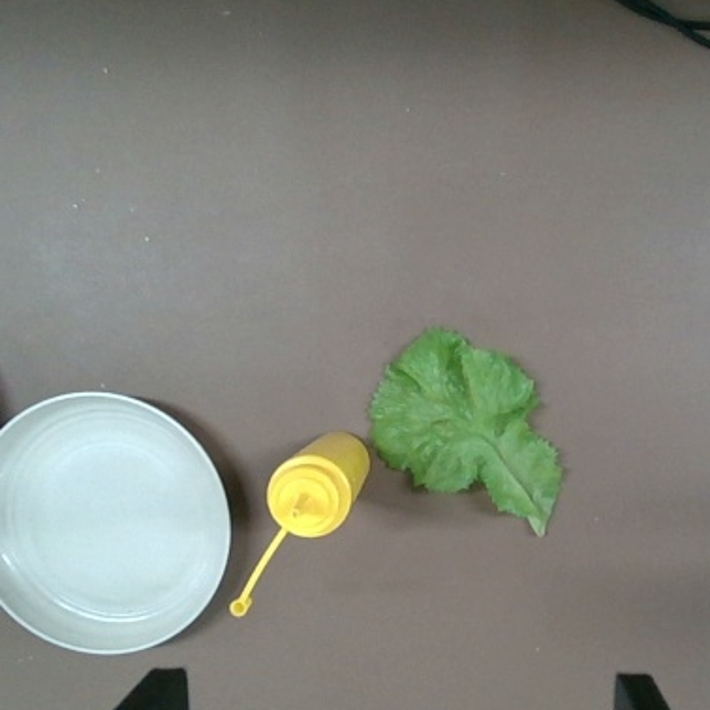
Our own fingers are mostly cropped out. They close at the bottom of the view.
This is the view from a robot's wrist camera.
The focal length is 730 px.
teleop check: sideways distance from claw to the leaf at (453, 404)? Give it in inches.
right: 0.5 inches

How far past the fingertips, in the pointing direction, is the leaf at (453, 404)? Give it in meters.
0.377 meters

